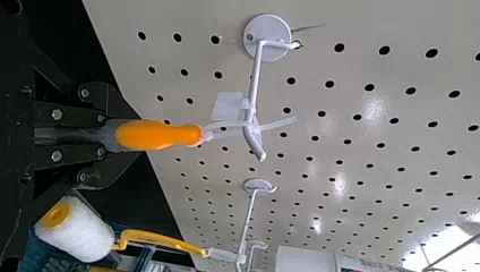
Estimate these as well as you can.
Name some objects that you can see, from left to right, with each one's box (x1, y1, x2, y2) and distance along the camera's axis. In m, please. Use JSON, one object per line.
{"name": "white paint roller", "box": [35, 196, 114, 263], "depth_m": 0.225}
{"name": "white metal hook", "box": [234, 179, 278, 272], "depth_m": 0.293}
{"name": "white metal hook", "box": [242, 15, 302, 161], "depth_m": 0.168}
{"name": "white metal hook", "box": [247, 239, 268, 272], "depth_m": 0.406}

